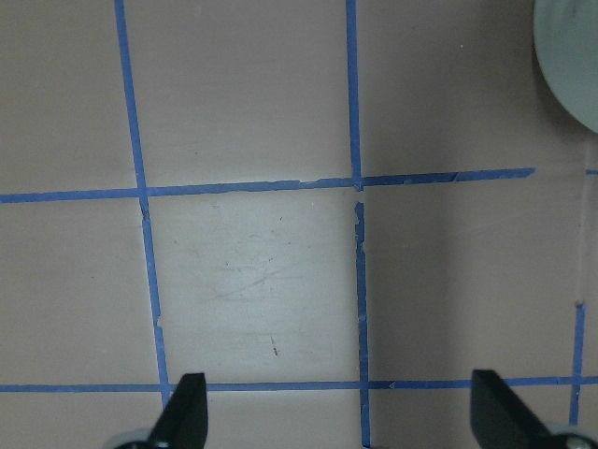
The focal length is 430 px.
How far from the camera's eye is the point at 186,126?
18.31 inches

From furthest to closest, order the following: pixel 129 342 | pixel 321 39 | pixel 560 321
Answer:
pixel 129 342 > pixel 560 321 > pixel 321 39

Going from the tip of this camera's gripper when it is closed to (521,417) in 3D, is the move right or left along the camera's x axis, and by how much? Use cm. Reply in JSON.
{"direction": "right", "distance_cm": 4.6}

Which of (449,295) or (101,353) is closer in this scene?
(449,295)

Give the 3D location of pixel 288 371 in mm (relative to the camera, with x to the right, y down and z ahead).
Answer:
(-18, 175, 510)

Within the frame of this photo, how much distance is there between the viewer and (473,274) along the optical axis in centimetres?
47.5

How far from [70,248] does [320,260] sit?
0.950 feet

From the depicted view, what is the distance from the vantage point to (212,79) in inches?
17.90

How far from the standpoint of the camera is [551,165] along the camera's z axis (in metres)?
0.448

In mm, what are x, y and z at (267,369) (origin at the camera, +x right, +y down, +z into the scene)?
(-42, 172, 511)

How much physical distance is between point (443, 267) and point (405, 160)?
0.125m

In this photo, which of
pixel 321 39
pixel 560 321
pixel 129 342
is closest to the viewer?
pixel 321 39

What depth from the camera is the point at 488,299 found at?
479 millimetres

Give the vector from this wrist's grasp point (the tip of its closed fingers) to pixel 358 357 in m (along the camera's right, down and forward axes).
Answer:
(0.052, 0.097, 0.341)

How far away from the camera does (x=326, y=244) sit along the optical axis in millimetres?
479

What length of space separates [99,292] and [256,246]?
0.196m

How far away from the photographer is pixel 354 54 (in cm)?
44.1

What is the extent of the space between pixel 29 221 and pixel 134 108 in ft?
0.601

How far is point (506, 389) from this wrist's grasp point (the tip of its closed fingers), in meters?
0.059

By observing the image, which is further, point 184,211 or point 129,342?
point 129,342

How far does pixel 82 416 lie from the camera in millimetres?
540

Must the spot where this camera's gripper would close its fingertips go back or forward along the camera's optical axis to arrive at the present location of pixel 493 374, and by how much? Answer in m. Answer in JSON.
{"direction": "back", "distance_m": 0.021}

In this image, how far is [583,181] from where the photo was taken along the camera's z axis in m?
0.449

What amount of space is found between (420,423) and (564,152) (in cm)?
34.3

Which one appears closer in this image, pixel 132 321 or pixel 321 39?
pixel 321 39

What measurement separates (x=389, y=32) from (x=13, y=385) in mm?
608

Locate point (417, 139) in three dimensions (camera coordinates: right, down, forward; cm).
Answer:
(11.9, -8.8, 45.2)
